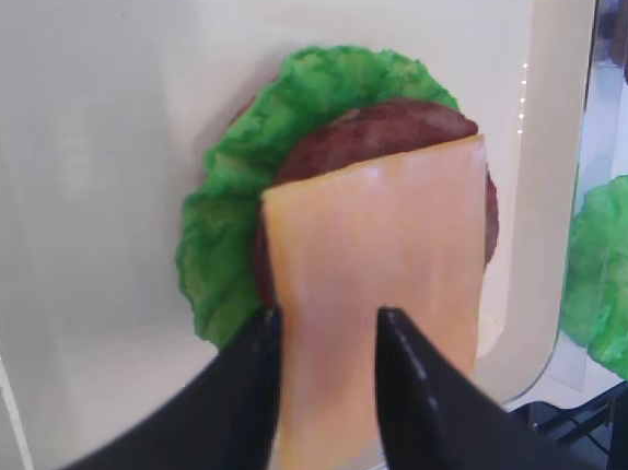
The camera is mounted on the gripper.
Prompt: Could you check which is nearer to the camera, pixel (380, 371) or pixel (338, 113)?
Response: Pixel (380, 371)

Prompt: How far off is pixel (429, 441) from pixel (423, 140), in mm? A rough figure will do.
Response: About 104mm

Prompt: How far does the camera sit from pixel (429, 441), in mm? A rough figure will do.
Response: About 72mm

Prompt: What distance is pixel (617, 7) from the camera at, in mm? A rough figure will do.
Response: About 242mm

Prompt: Quick one: pixel (439, 395) or pixel (451, 209), which is farther out from the camera?
Response: Pixel (451, 209)

